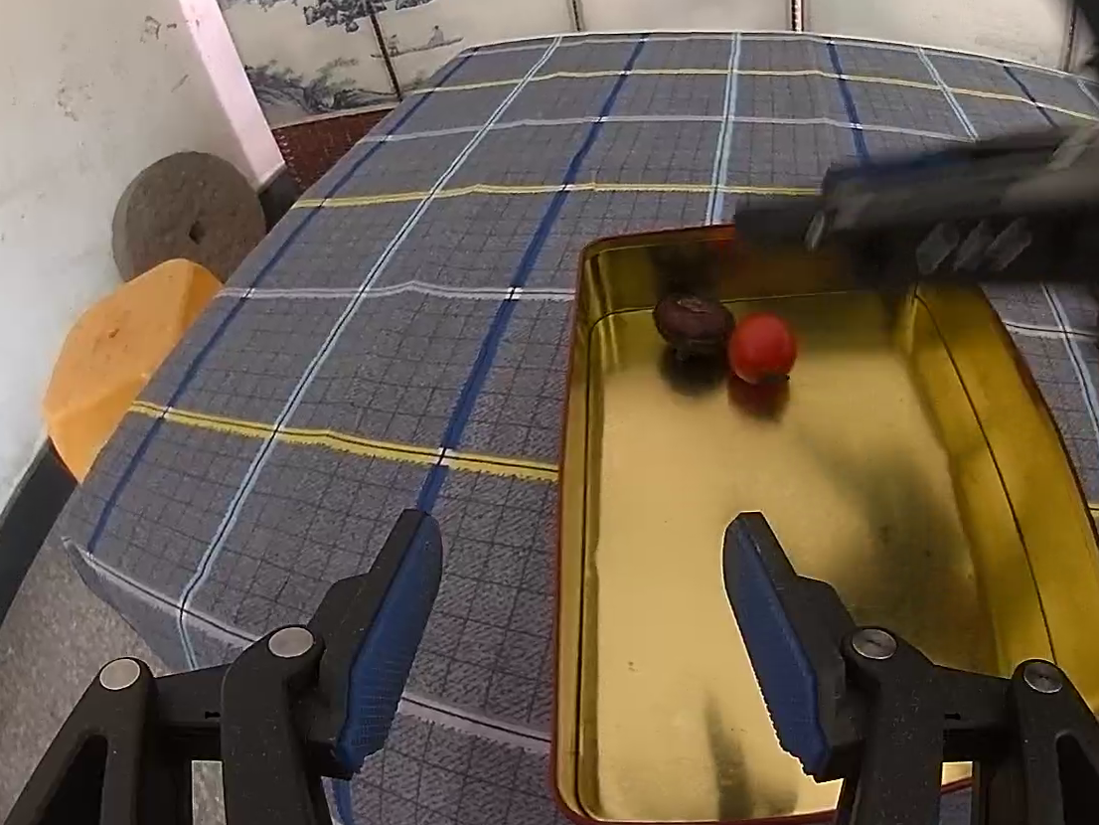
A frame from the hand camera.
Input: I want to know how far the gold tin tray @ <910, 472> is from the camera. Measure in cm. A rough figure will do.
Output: 22 centimeters
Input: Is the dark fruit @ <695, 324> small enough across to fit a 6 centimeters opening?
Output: Yes
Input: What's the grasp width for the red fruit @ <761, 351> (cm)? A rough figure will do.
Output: 3 centimeters
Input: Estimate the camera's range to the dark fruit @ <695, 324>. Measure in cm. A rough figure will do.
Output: 27 centimeters
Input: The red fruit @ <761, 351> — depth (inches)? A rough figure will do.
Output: 10 inches
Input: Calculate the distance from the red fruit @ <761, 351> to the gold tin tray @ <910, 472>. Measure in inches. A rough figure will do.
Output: 3 inches
